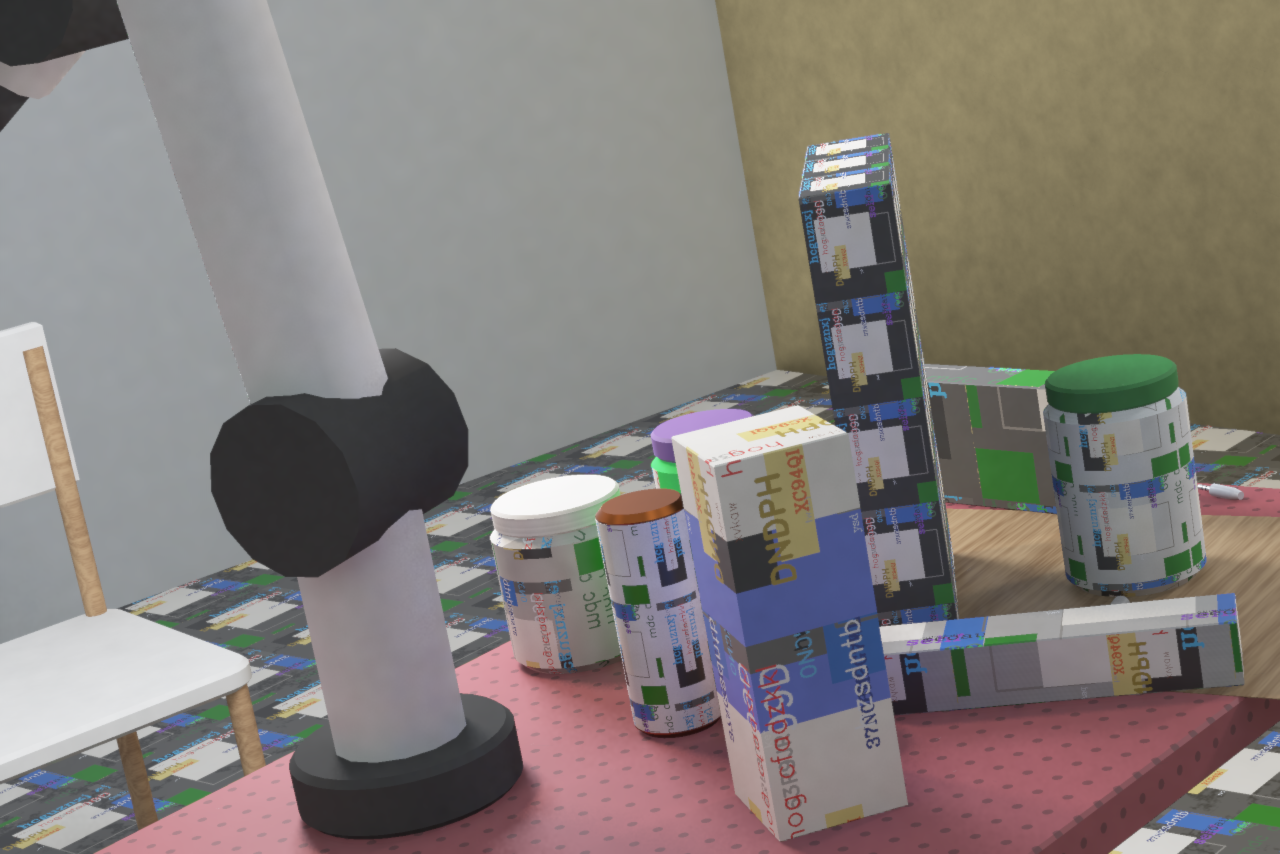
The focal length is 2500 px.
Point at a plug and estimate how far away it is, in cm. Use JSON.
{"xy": [1222, 491], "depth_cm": 164.4}
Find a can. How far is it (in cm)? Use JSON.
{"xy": [658, 613], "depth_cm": 138.9}
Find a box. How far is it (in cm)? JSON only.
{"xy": [878, 373], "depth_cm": 142.0}
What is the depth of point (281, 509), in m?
1.315
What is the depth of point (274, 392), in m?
1.314
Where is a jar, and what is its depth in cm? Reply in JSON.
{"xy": [1124, 475], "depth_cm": 147.5}
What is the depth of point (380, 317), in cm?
519.7
